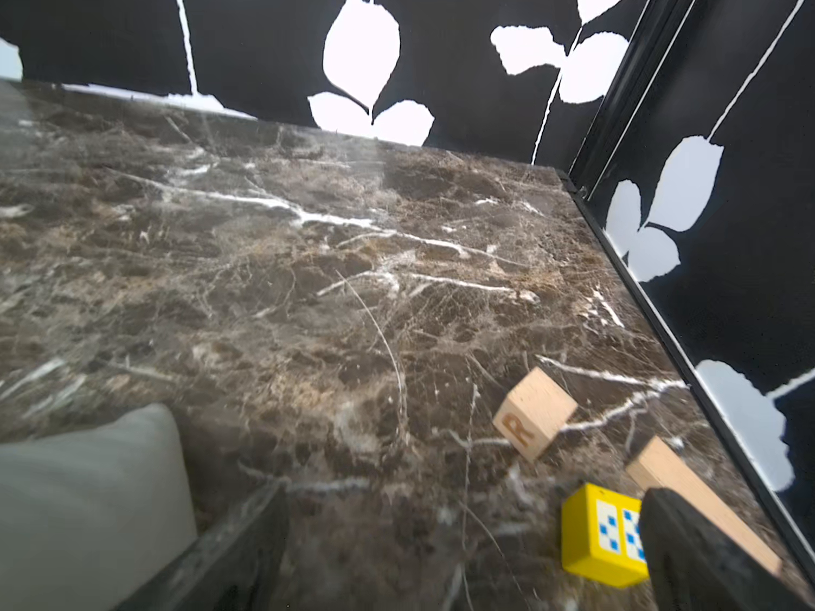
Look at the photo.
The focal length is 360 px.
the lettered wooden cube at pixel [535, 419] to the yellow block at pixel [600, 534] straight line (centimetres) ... 5.4
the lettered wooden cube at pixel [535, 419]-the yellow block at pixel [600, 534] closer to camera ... yellow block
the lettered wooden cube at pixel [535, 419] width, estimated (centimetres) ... 4.0
